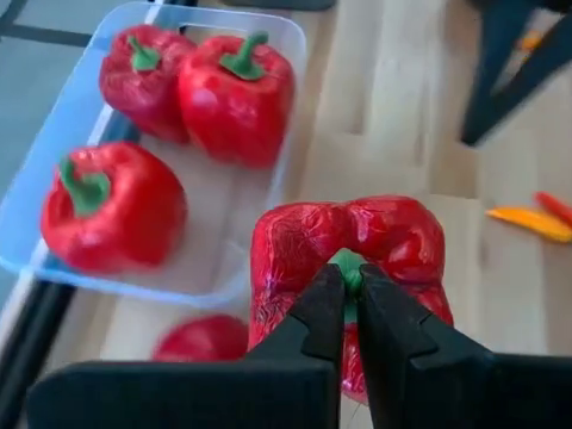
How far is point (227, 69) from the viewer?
23.9cm

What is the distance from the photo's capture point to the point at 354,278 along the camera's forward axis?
9.3 cm

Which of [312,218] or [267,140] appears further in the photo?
[267,140]

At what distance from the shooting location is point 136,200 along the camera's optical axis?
0.705 ft

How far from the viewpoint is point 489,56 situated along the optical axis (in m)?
0.16

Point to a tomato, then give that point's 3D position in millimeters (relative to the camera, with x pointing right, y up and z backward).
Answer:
[203, 342], at (-42, -66, -200)

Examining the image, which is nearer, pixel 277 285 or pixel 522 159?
pixel 277 285

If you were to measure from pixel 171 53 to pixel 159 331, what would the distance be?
0.605 feet

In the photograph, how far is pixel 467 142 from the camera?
6.75 inches

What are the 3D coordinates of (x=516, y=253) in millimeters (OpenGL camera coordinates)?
(163, -27, -260)

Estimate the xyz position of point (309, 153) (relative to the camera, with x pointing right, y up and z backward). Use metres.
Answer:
(0.019, 0.049, -0.308)

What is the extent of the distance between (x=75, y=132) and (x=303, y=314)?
0.23 meters

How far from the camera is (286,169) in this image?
11.95 inches

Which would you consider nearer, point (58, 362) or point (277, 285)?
point (277, 285)

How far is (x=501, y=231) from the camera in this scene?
0.876 feet

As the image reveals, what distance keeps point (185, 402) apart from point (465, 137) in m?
0.17

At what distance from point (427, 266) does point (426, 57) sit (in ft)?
0.92

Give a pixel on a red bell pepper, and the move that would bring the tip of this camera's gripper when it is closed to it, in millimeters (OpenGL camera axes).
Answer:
(348, 244), offset (2, 10, -14)

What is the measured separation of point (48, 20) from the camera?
68.58 inches
